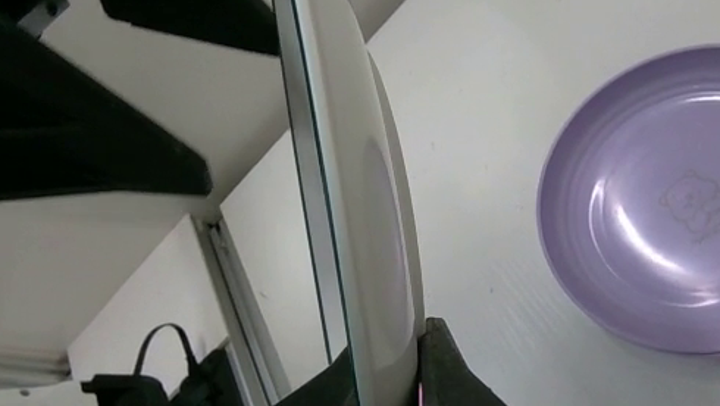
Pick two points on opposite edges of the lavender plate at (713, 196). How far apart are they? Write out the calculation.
True size ~ 19.9 cm
Edge pixels: (712, 47), (712, 353)
Size in pixels = 353 - 47 = 306 px
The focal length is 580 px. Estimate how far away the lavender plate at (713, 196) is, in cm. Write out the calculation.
Depth = focal length * true size / size in pixels = 580 * 19.9 / 306 = 37.7 cm
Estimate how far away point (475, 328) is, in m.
0.448
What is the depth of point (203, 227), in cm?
69.1
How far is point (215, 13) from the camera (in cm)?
21.3
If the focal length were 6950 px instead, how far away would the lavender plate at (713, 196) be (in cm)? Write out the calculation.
Depth = focal length * true size / size in pixels = 6950 * 19.9 / 306 = 452.0 cm
